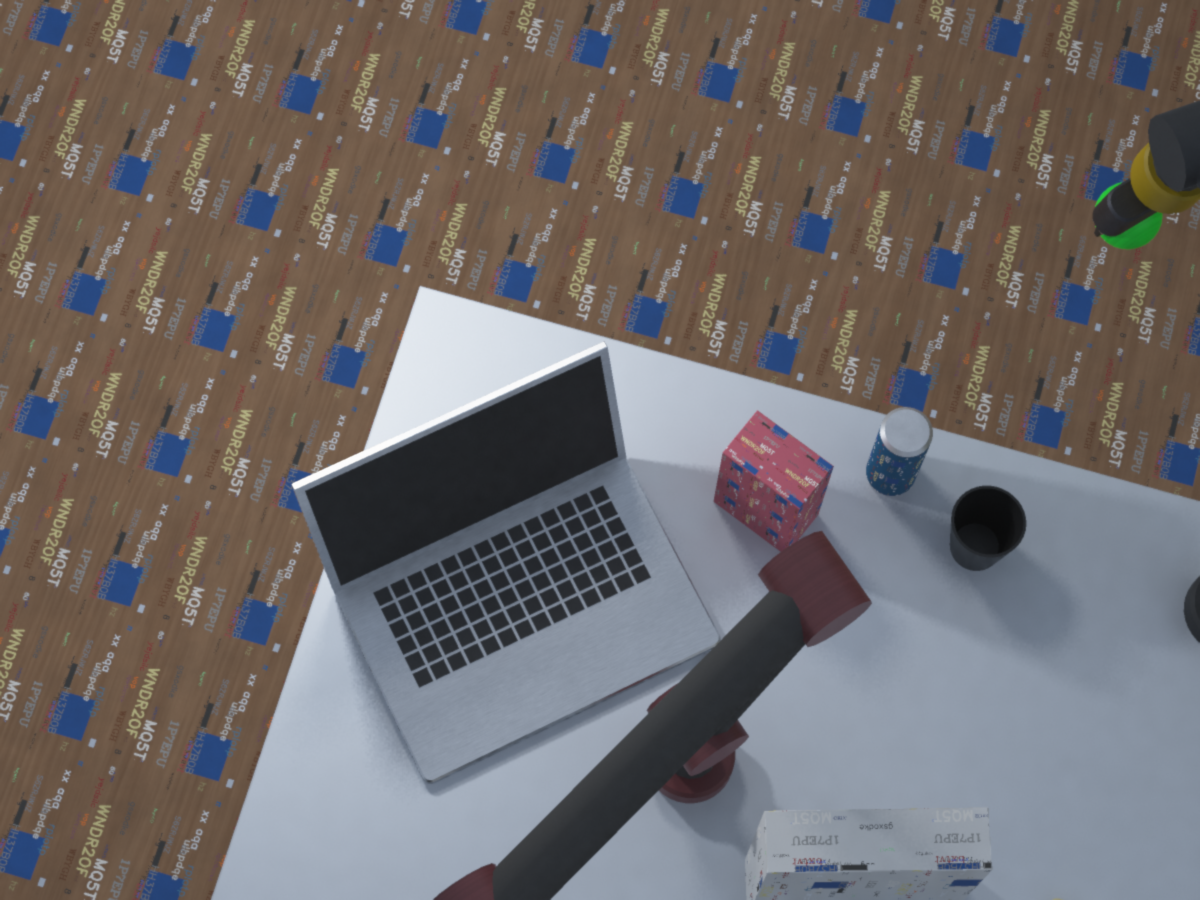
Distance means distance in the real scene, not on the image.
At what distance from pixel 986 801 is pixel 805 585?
1.718ft

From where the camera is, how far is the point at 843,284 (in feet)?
11.274

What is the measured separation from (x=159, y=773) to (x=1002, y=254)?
132.4 cm

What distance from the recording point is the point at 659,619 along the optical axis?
2.581 meters

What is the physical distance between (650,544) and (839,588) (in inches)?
19.99

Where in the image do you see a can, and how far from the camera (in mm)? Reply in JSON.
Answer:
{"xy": [899, 451], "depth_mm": 2516}

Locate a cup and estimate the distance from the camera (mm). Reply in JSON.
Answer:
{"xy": [985, 527], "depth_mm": 2626}

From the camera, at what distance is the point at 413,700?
8.363ft

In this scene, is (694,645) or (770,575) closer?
(770,575)

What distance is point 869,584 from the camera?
8.559 feet

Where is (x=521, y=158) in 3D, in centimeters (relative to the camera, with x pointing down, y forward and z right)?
(-40.3, 349.1, -10.8)

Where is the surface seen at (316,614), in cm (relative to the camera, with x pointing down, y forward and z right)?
(16.9, 258.9, -29.1)

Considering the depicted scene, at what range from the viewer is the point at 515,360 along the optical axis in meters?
2.684

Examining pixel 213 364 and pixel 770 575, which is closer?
pixel 770 575

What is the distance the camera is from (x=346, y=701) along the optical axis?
2.560 m

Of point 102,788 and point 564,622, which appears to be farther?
point 102,788

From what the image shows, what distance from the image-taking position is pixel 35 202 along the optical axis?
3.458 meters

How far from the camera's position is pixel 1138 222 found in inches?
94.72

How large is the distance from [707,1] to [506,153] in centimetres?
36.9
